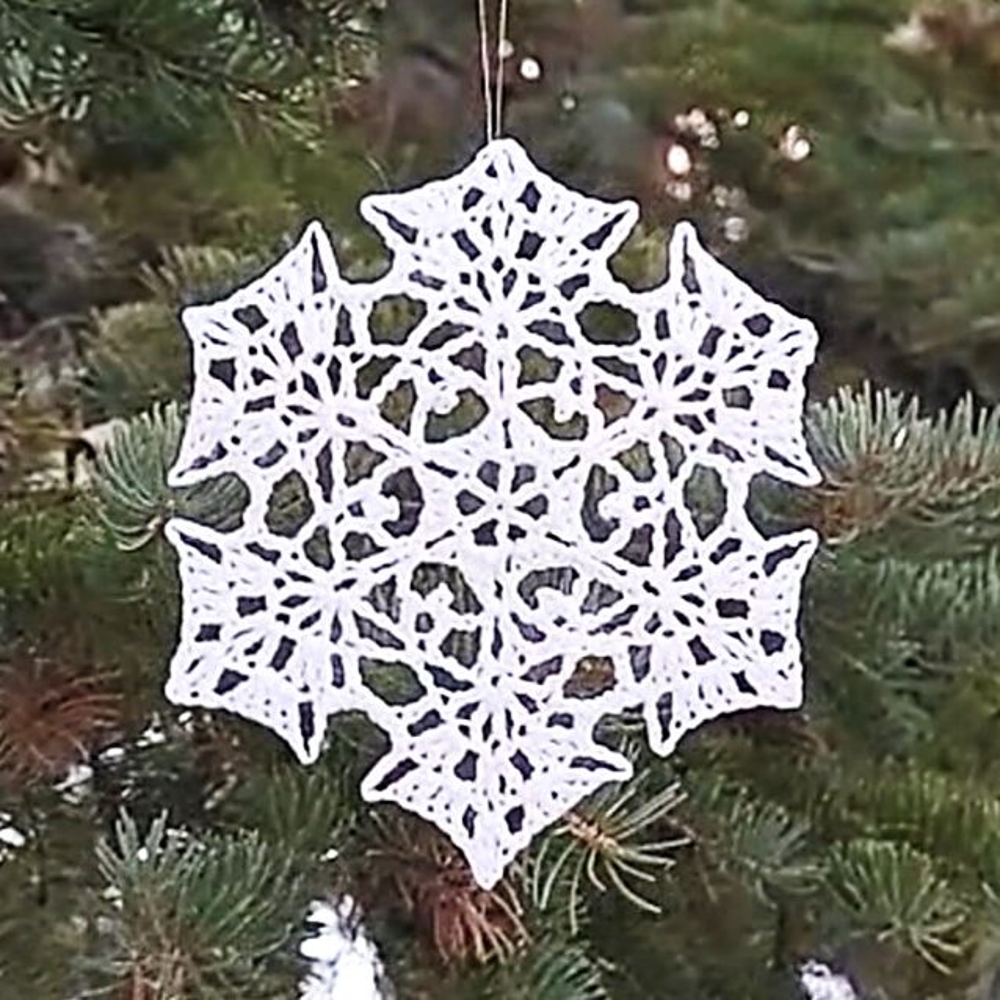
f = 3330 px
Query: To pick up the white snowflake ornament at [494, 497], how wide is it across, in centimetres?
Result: Around 11.7 centimetres
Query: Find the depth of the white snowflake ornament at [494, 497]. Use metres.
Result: Around 0.600 metres
